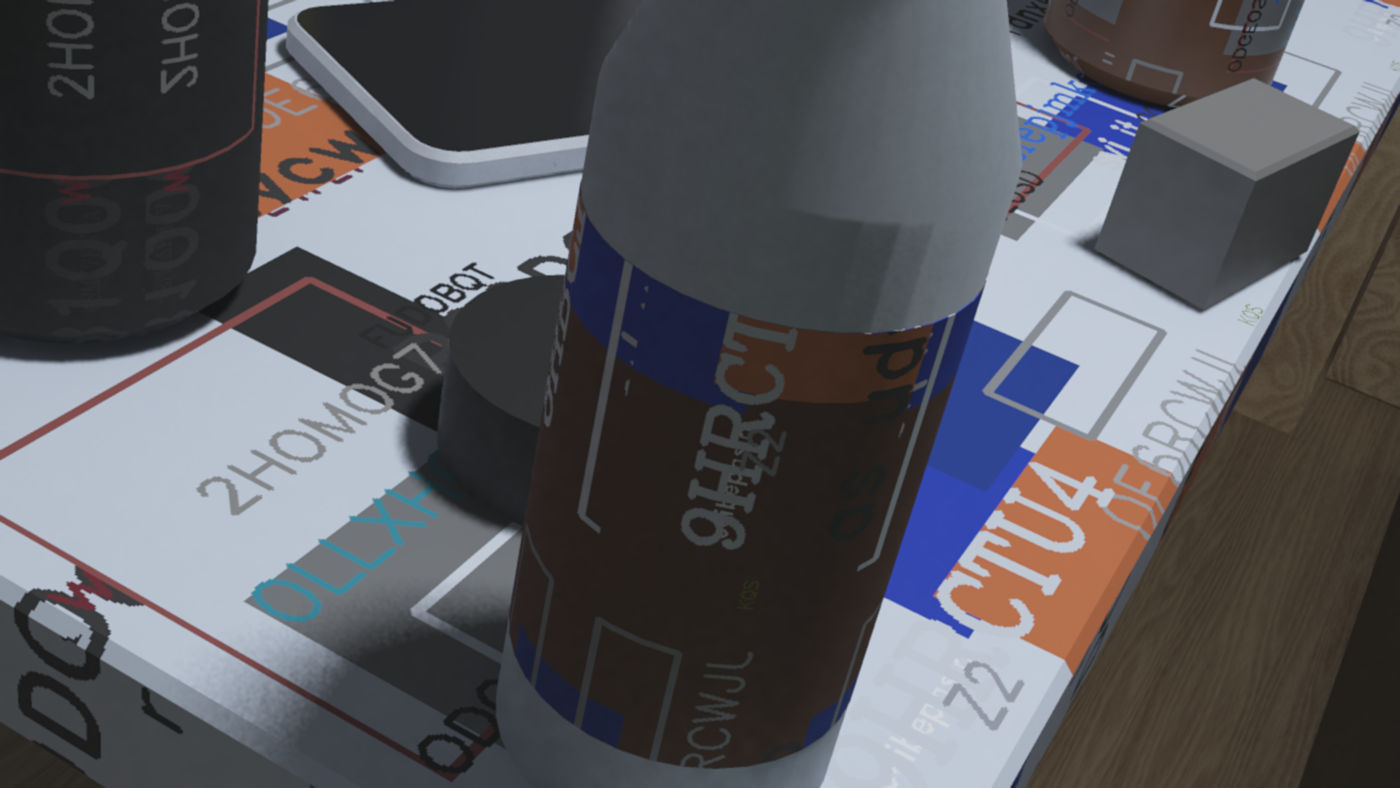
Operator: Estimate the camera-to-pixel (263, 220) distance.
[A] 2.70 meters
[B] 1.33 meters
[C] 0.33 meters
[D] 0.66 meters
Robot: C
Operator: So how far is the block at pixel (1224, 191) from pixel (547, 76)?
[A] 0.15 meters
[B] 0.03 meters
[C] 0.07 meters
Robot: A
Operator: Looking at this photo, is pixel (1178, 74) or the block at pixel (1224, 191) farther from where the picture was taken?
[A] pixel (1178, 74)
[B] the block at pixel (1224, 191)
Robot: A
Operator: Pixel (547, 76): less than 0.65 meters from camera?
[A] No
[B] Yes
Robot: B
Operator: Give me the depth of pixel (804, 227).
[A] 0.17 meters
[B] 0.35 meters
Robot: A
